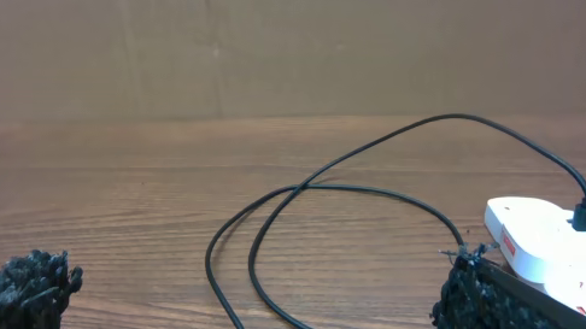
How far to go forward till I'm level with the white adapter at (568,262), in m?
about 0.132 metres
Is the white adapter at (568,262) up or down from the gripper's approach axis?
down
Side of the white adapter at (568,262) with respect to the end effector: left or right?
right
